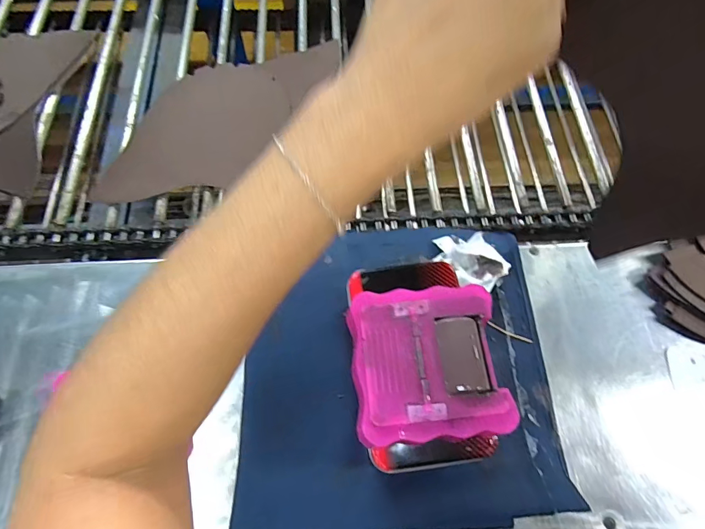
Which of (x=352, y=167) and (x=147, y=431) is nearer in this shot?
(x=352, y=167)

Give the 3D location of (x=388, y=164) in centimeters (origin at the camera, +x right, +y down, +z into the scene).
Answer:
(1.4, -3.9, 15.9)

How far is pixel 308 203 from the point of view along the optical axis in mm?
161

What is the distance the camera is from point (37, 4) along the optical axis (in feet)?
2.166

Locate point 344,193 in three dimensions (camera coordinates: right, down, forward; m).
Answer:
(-0.003, -0.028, 0.160)

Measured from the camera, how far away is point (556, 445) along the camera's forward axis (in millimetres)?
394

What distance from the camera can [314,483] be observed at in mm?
369

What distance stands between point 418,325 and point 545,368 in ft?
0.679

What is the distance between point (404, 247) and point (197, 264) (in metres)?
0.321

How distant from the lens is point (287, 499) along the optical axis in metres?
0.357

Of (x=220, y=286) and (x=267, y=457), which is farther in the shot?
(x=267, y=457)

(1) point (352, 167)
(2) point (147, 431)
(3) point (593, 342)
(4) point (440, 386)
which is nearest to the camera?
(1) point (352, 167)

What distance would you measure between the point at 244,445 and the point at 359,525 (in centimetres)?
12.5

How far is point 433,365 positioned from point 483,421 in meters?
0.049

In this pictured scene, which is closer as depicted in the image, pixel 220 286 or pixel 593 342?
pixel 220 286

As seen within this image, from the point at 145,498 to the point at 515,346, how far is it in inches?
14.26

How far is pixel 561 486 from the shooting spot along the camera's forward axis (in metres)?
0.367

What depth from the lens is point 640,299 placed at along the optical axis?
1.498 ft

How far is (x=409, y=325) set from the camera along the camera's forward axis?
0.988 ft

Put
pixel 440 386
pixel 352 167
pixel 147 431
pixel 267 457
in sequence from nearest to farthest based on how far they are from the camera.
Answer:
pixel 352 167 < pixel 147 431 < pixel 440 386 < pixel 267 457

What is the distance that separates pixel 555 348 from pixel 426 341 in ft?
0.702

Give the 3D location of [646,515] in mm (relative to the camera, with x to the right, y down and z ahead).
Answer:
(267, 228, 373)

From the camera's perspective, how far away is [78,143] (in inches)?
21.07
